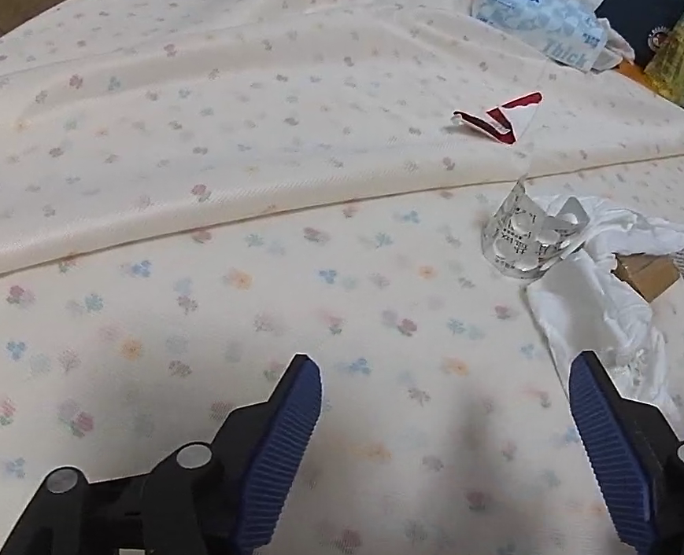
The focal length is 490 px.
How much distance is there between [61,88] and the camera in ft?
0.68

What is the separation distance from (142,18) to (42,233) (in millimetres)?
208

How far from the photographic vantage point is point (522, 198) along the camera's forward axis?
0.677 ft

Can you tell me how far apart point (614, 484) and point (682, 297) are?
0.747 feet

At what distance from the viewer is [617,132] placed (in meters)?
0.35

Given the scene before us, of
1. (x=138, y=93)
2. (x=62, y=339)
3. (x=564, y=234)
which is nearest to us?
(x=62, y=339)

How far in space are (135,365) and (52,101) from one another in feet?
0.49

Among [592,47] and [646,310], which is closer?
[646,310]

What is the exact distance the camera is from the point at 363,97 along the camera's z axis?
283mm

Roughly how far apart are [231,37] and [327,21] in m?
0.07

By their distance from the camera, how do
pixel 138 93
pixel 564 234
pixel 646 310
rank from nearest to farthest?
pixel 646 310, pixel 564 234, pixel 138 93

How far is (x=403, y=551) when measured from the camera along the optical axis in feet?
0.43

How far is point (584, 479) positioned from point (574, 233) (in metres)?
0.11

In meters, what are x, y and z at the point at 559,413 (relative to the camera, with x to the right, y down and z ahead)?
(0.085, 0.056, 0.175)

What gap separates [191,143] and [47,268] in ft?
0.30

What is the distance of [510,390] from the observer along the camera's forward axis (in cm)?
17.8

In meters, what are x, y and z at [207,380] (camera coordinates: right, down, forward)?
(-0.045, 0.034, 0.154)

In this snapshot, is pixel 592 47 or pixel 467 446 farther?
pixel 592 47

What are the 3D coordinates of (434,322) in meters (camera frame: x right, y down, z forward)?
(0.037, 0.018, 0.191)

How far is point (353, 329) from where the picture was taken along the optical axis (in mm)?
180

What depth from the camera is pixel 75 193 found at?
17.6 centimetres

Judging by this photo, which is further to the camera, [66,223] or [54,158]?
[54,158]

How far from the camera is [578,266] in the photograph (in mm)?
189
